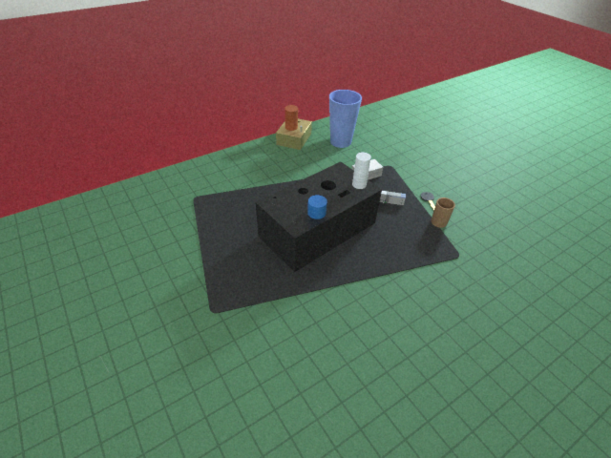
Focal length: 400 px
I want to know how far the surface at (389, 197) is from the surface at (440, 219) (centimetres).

10 centimeters

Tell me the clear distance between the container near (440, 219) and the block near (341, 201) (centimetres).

10 centimeters

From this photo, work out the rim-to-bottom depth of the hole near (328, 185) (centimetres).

2 centimeters

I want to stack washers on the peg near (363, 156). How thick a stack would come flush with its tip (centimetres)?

6 centimeters

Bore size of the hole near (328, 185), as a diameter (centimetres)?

3 centimeters

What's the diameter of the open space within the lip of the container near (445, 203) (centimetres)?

3 centimeters

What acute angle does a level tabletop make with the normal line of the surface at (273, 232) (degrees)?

0 degrees

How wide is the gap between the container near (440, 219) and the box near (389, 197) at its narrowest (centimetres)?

6 centimeters

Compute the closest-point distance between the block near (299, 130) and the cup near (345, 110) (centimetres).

5 centimeters

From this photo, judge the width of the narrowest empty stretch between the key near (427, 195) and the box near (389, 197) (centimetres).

4 centimeters

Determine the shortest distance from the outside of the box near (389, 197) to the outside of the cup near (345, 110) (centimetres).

18 centimeters

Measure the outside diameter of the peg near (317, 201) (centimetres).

3 centimeters

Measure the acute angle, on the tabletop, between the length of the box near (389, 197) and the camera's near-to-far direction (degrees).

81 degrees

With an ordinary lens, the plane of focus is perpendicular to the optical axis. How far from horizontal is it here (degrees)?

46 degrees

